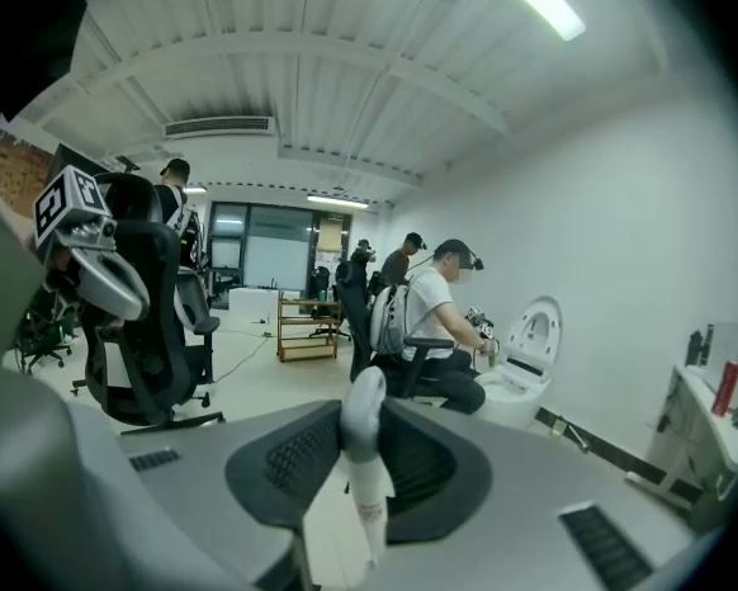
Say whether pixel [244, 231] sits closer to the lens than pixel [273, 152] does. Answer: No
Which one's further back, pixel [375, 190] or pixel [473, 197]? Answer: pixel [375, 190]
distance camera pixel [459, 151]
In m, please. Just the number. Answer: 2.22
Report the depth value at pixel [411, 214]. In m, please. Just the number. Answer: 3.47
